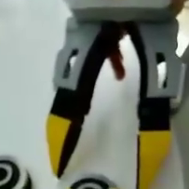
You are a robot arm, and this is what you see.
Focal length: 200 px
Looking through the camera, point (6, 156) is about 14.5 cm away.
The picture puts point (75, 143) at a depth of 15.8 cm.
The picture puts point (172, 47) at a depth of 13.4 cm.
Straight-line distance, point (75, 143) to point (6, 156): 5.8 cm.
